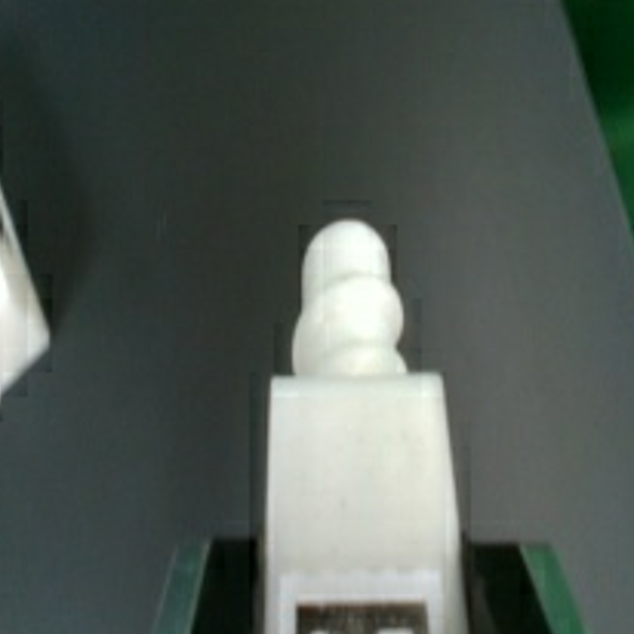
Give me the depth of the point at x=201, y=143. Tell me briefly. Approximately 0.19m.
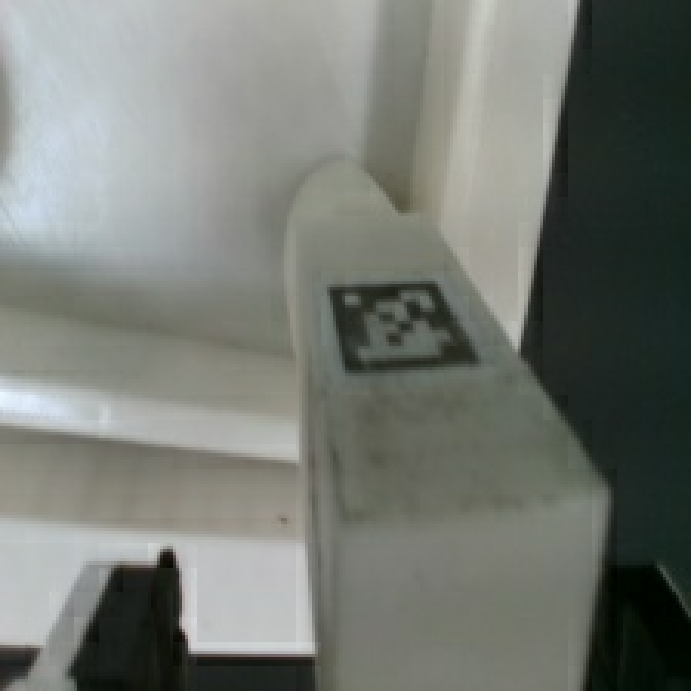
Give me the depth of the point at x=47, y=390. Tell me briefly. Approximately 0.11m.
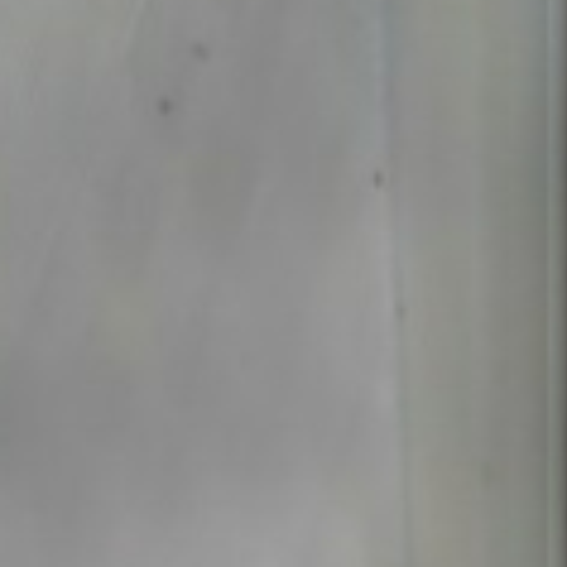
Give me the depth of the point at x=189, y=60. Tell me briefly. Approximately 0.08m.
